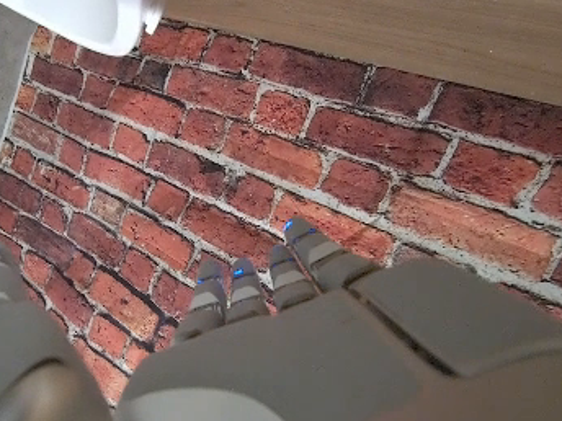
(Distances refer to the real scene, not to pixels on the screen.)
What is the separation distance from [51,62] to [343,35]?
66.2cm

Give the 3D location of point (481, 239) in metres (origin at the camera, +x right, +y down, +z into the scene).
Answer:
(0.234, 0.034, 0.527)

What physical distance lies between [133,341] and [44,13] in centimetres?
53.0

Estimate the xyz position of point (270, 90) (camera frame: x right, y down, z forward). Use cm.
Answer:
(-2.4, -18.2, 63.2)

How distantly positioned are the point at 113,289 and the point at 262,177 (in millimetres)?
351

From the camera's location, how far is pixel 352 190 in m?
0.57

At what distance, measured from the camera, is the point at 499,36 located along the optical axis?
17.63 inches

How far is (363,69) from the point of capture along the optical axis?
598mm

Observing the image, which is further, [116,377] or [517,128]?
[116,377]

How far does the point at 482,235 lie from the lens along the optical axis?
52.7 cm

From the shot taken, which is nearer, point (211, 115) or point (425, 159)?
point (425, 159)

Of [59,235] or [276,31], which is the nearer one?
[276,31]

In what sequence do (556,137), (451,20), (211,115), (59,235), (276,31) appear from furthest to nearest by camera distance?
(59,235) → (211,115) → (276,31) → (556,137) → (451,20)

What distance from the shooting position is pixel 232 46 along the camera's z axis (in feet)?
2.15

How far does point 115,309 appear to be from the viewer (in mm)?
646

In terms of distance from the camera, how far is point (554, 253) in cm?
51.1

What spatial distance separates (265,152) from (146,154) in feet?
0.81

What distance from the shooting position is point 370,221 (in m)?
0.56

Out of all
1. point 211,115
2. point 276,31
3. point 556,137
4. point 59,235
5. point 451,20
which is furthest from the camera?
point 59,235

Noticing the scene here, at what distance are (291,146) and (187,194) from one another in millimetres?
201

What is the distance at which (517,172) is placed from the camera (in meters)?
0.53

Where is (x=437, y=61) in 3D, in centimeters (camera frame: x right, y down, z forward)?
(18.0, -16.7, 52.4)

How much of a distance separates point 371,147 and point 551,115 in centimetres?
18.9
